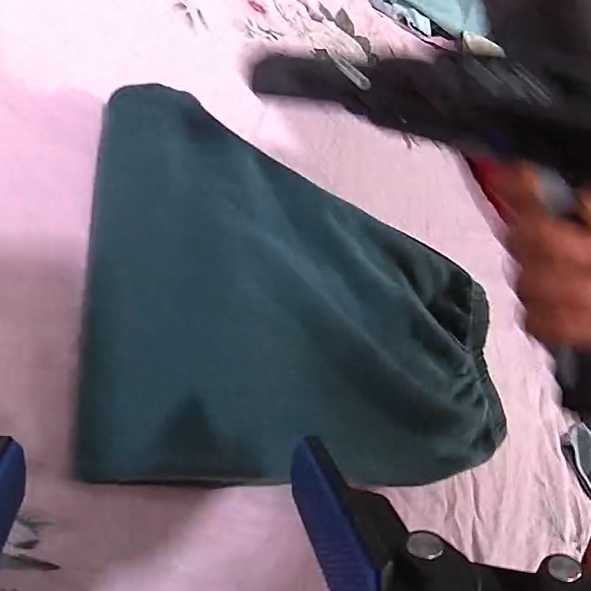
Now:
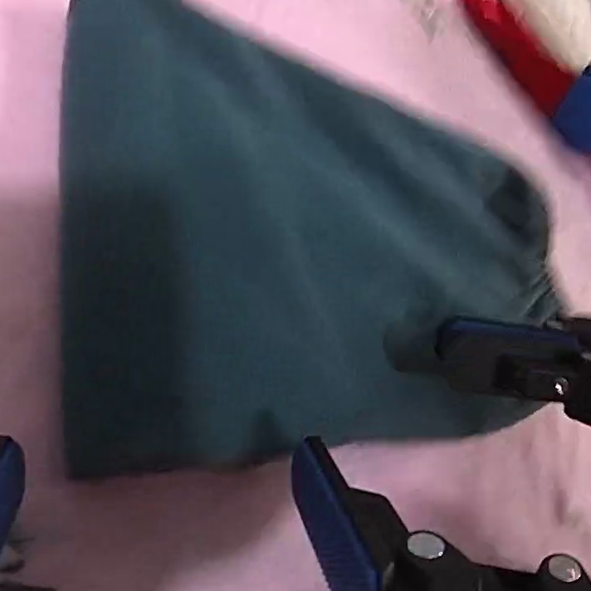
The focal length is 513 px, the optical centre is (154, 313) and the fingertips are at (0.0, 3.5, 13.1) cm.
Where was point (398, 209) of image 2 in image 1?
[351, 301]
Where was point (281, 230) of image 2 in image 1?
[259, 307]
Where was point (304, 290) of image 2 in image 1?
[271, 355]
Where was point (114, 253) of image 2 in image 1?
[126, 308]
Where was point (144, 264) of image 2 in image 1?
[151, 320]
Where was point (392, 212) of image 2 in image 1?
[345, 303]
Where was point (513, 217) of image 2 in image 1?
[443, 315]
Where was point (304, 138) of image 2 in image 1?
[286, 235]
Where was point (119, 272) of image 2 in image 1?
[130, 323]
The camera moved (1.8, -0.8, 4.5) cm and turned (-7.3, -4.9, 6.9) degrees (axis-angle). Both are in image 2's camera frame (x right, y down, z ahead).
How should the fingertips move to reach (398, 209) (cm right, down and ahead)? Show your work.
In image 1: (351, 301)
Lens distortion: too large to triangulate
Estimated depth: about 19.3 cm
Right of the camera: about 10.2 cm
Down from the camera: about -4.3 cm
From the fingertips = (right, down, depth) - fingertips = (10.2, -4.3, 19.3) - (0.0, 3.5, 13.1) = (10.2, -7.8, 6.2) cm
Is that point where the fingertips would close? no
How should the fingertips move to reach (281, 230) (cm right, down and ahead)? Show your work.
In image 1: (259, 307)
Lens distortion: too large to triangulate
Estimated depth: about 17.0 cm
Right of the camera: about 4.3 cm
Down from the camera: about -2.9 cm
From the fingertips = (right, down, depth) - fingertips = (4.3, -2.9, 17.0) - (0.0, 3.5, 13.1) = (4.3, -6.4, 3.9) cm
Is that point where the fingertips would close? no
